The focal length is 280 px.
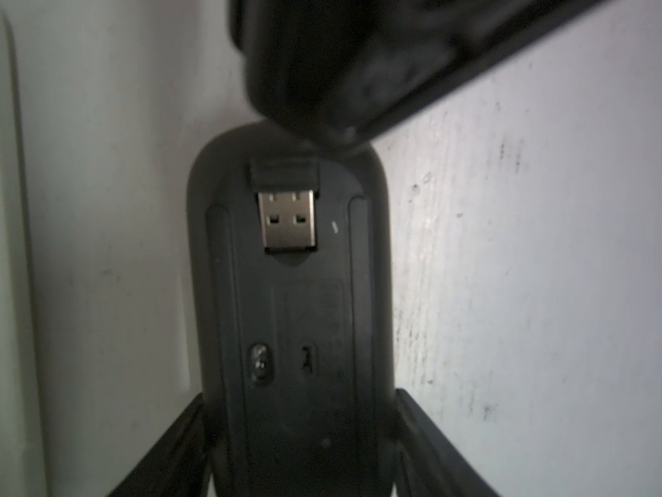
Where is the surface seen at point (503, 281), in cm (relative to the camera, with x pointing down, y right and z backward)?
(1.0, 5.7, -10.0)

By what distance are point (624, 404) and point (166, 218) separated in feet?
0.560

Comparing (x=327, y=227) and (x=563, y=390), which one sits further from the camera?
(x=563, y=390)

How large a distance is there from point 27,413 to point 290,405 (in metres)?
0.088

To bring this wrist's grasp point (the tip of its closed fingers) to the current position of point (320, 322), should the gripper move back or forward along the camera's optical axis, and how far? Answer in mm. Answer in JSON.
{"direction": "back", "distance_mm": 28}

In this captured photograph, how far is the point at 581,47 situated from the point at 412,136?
5.6 cm

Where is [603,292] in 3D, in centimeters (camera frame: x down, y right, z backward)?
(1.4, 9.2, -10.4)

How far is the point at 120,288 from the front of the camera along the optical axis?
0.084m

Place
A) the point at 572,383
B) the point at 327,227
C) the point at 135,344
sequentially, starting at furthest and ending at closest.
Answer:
the point at 572,383
the point at 135,344
the point at 327,227

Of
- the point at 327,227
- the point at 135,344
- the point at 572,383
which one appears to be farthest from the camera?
the point at 572,383

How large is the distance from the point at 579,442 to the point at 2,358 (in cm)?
19.7

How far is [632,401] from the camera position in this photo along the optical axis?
0.112 metres

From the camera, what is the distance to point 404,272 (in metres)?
0.095

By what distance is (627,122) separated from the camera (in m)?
0.097

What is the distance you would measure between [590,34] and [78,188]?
16.2 centimetres

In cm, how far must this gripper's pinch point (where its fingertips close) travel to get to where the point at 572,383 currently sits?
9.5

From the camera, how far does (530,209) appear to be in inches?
3.82

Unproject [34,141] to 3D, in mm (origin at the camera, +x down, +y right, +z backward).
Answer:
(-30, -89, -75)

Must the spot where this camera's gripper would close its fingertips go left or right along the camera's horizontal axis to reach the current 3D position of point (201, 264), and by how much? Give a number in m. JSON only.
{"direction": "left", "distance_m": 0.022}

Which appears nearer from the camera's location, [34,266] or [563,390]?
[34,266]

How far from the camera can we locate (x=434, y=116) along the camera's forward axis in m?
0.089

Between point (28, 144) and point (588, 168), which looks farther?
point (588, 168)

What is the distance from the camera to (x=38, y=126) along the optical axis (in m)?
0.075

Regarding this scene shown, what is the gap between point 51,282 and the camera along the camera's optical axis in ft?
0.267

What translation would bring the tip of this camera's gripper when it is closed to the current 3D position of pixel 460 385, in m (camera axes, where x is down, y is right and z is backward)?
(-0.004, 0.054, -0.008)

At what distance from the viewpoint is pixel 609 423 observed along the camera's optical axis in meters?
0.112

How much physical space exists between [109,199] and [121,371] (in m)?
0.054
